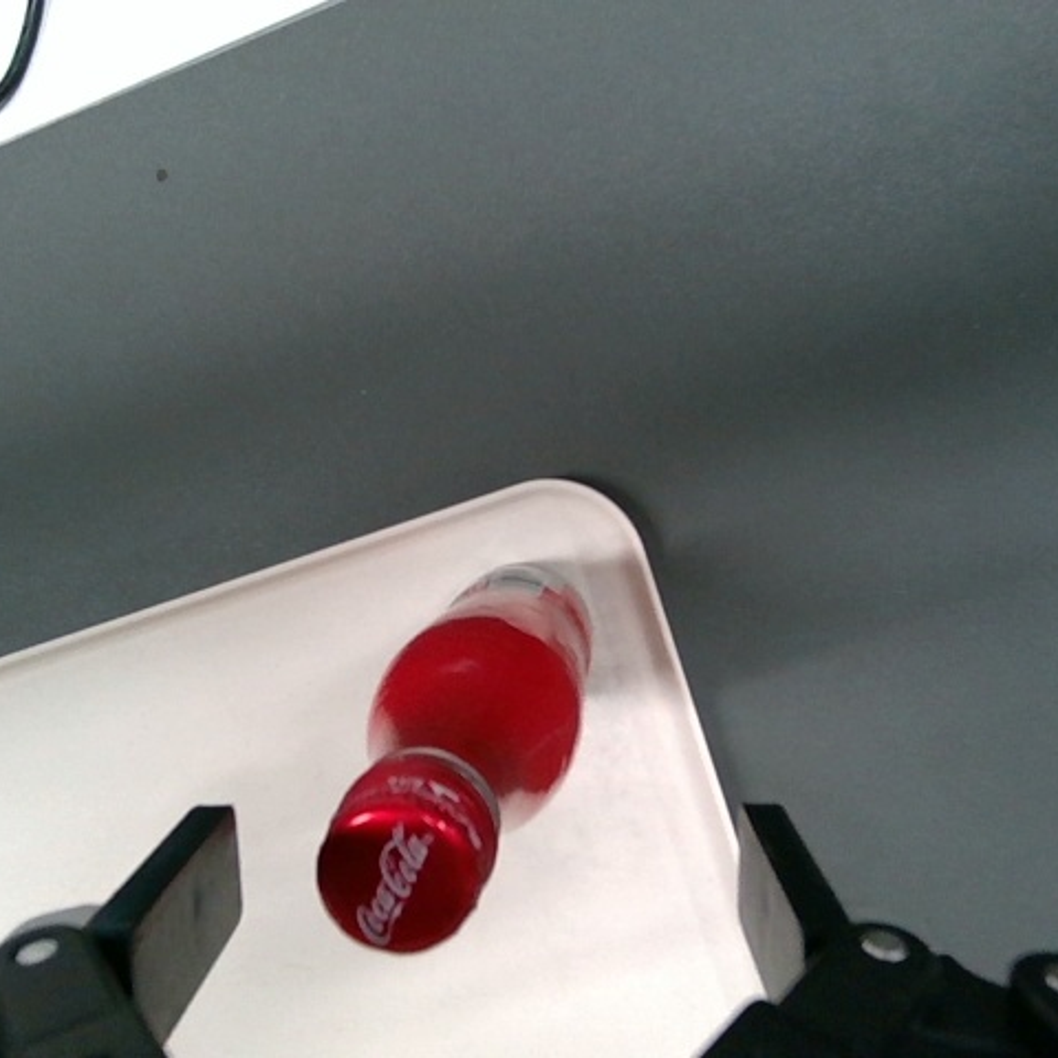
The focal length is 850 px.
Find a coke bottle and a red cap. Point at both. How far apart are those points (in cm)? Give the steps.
Coke bottle: at (474, 710), depth ≈ 18.4 cm
Red cap: at (406, 854), depth ≈ 14.0 cm
Difference across the image ≈ 1.7 cm
Depth difference = 18.4 - 14.0 = 4.4 cm
Distance = sqrt(difference across the image^2 + depth difference^2) = sqrt(1.7^2 + 4.4^2) = 4.7 cm
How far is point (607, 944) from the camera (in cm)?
31.4
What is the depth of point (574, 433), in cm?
30.2
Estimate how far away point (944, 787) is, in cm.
30.2
